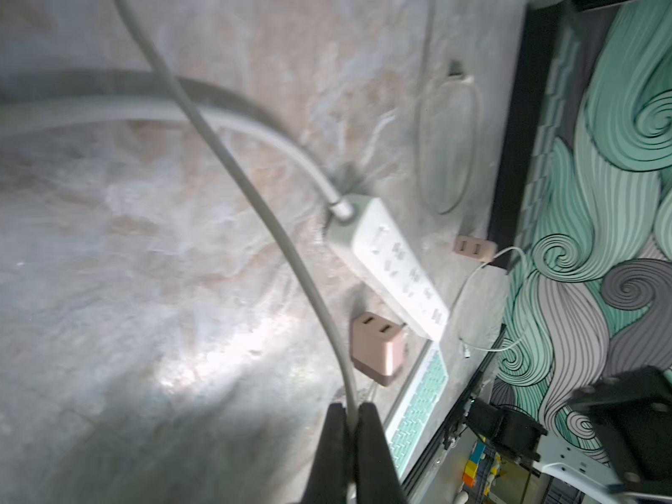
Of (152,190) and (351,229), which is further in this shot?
(351,229)

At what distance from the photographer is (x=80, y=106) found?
0.320 feet

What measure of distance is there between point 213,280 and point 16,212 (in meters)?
0.07

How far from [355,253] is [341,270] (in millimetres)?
38

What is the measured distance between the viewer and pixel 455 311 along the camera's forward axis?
1.431 ft

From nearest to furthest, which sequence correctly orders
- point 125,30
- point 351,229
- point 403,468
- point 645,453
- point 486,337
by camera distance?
point 125,30
point 351,229
point 645,453
point 403,468
point 486,337

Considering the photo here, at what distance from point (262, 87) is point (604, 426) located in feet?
1.18

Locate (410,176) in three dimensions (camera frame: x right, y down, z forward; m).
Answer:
(0.069, -0.064, 0.256)

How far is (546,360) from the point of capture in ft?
2.51

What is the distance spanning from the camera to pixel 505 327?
2.662ft

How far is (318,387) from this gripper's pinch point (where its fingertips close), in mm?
145

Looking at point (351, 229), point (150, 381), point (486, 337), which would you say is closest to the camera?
point (150, 381)

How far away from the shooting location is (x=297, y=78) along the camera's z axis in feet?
0.51

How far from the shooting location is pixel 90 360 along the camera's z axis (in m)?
0.12

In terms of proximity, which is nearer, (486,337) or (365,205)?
(365,205)

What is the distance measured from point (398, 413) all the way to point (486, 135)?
35.7 centimetres

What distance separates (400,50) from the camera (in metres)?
0.21

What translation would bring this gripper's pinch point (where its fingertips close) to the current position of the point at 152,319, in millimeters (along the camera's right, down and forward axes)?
(-87, -23, 37)

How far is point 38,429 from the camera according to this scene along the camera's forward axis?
11.2cm

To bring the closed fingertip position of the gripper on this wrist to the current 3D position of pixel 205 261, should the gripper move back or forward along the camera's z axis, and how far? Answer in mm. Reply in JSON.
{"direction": "forward", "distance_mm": 49}

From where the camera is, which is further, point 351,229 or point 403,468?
point 403,468

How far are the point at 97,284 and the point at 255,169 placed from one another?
0.08 metres

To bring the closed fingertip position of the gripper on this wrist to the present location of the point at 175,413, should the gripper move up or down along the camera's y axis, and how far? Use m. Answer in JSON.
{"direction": "down", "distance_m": 0.026}

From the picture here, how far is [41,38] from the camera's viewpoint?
0.304 feet

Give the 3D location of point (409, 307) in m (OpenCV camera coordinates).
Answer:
(0.068, 0.048, 0.255)

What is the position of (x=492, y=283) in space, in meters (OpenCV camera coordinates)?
(0.324, 0.061, 0.567)
